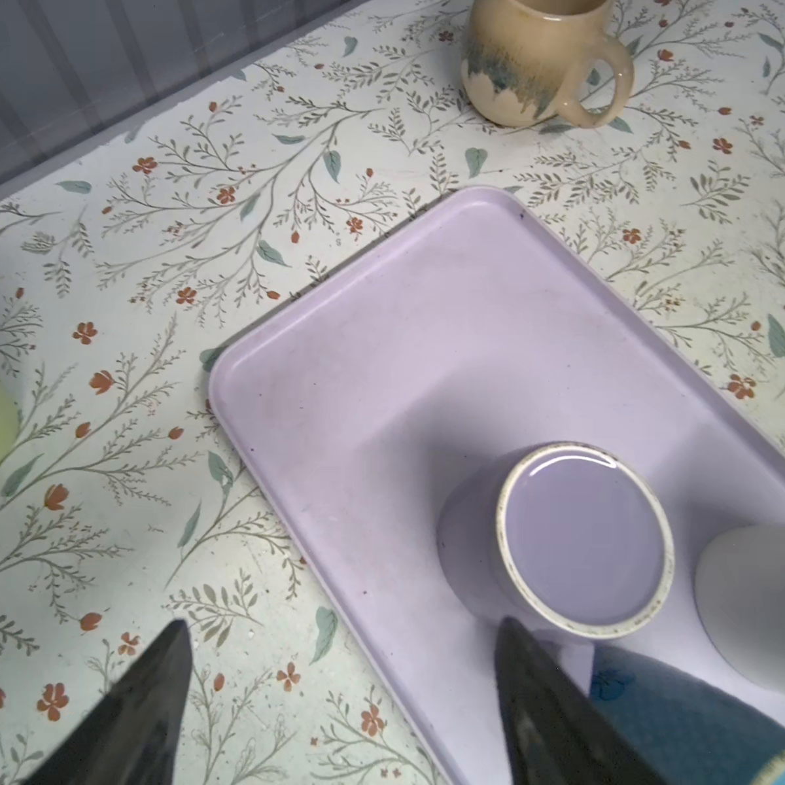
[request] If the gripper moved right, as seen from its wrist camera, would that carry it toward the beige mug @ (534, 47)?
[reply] yes
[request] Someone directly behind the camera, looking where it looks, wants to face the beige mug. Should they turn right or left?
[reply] right
